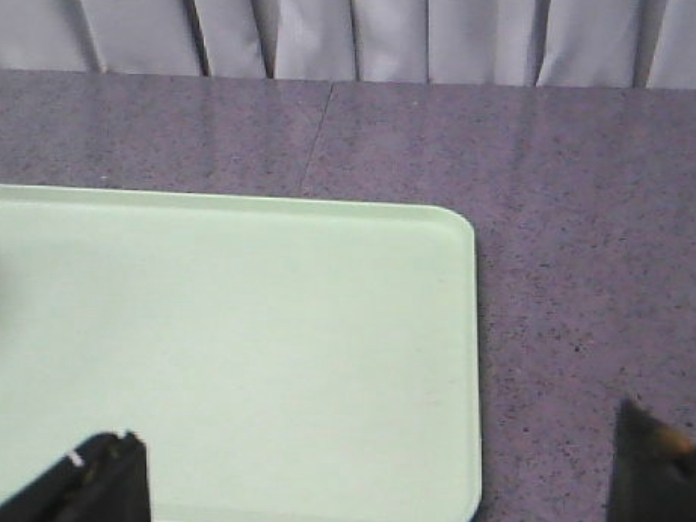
Determine whether the spot at column 150, row 248 is located at a distance greater than 0.93 meters from the camera. Reply YES or NO.
=> NO
Is the spot at column 145, row 246 nearer to the point the photo was taken from than the spot at column 630, row 86? Reply YES or NO.
=> YES
What distance is the spot at column 674, row 456 from the camera at (m)?
=> Approximately 0.096 meters
I want to know how far the spot at column 5, row 65 is from the camera. Use m.
=> Approximately 0.768 meters
Distance of the spot at column 671, row 231 from the lens (m)?
=> Approximately 0.511 meters
